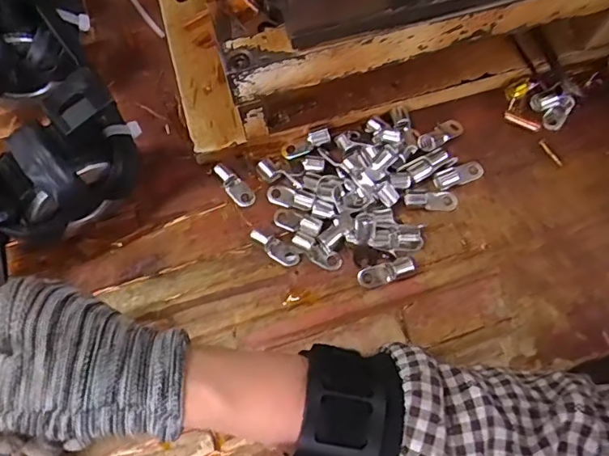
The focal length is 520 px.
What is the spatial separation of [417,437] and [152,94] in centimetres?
27.0

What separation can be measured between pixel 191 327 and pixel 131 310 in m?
0.037

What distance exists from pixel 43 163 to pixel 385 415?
20.1cm

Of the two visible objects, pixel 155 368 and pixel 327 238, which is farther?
pixel 327 238

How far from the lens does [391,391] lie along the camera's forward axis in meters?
0.228

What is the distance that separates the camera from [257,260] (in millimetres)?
312

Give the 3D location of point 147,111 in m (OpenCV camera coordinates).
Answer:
(-0.105, -0.078, 0.348)

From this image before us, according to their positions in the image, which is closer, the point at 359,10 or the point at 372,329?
the point at 359,10

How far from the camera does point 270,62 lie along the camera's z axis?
0.259m

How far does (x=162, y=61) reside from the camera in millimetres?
359

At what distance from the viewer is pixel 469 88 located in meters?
0.333

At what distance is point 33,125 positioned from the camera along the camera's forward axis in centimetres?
26.2

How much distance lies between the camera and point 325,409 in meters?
0.219

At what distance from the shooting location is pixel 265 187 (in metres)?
0.325

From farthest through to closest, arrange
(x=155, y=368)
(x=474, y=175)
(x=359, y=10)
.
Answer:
1. (x=474, y=175)
2. (x=359, y=10)
3. (x=155, y=368)

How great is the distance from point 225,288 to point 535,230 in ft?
0.613

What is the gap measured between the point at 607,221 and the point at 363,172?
14.6 centimetres

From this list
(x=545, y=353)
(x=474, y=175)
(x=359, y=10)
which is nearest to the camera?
(x=359, y=10)

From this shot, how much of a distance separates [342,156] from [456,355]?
0.443ft

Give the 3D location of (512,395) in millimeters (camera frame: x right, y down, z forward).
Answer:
(93, 75, 232)

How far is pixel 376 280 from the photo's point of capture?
301 millimetres

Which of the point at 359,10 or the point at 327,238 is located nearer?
the point at 359,10

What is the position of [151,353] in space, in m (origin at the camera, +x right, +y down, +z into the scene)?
(-0.065, 0.053, 0.219)
